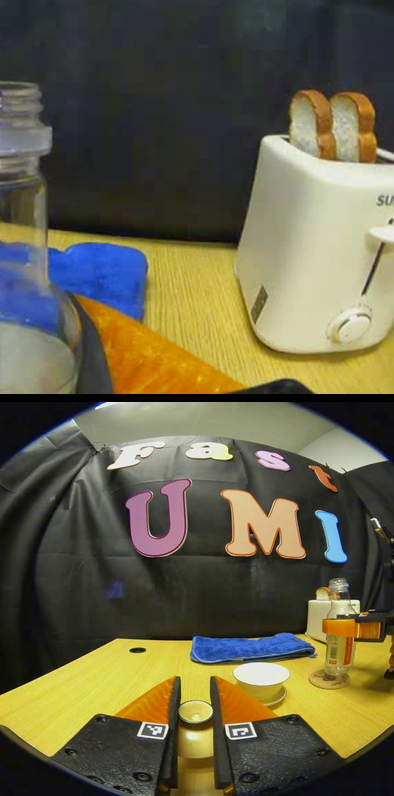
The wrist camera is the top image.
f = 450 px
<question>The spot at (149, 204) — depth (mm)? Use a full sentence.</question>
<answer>In camera coordinates, the spot at (149, 204) has a depth of 500 mm.</answer>
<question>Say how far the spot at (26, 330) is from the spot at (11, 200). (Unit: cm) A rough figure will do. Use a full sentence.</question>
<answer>The actual distance between the spot at (26, 330) and the spot at (11, 200) is close to 4 cm.</answer>
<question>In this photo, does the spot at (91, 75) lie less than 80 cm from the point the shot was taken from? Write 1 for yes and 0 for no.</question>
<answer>1</answer>
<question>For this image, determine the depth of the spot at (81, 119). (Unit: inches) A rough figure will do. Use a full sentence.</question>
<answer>The depth of the spot at (81, 119) is 17 in.</answer>
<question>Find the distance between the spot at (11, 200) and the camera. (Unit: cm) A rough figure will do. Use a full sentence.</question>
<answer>The depth of the spot at (11, 200) is 10 cm.</answer>
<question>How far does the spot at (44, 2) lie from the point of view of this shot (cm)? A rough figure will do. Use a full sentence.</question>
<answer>The distance between the lens and the spot at (44, 2) is 38 cm.</answer>
